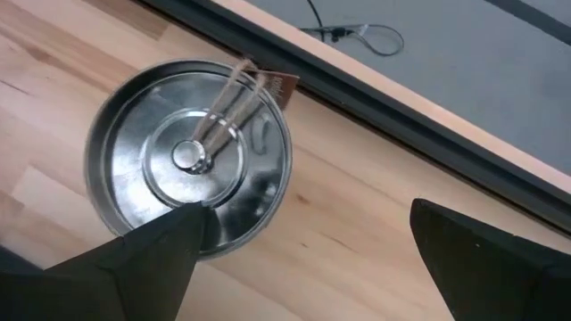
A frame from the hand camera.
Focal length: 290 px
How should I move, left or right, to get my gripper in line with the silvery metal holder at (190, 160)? Left.
